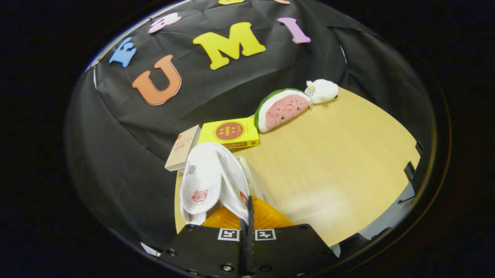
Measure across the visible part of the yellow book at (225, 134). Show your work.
True span: about 26.6 cm
Opposite edges: (199, 137), (257, 131)
Span in pixels = sqrt((257 - 199)^2 + (137 - 131)^2) = 58 px
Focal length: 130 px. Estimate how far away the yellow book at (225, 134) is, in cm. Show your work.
Distance from the camera = focal length * true span / span in pixels = 130 * 26.6 / 58 = 59.6 cm
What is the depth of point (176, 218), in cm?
38.6
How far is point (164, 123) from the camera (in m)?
0.71
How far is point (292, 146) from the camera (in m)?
0.47
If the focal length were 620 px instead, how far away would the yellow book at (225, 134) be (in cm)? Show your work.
Distance from the camera = focal length * true span / span in pixels = 620 * 26.6 / 58 = 284.3 cm
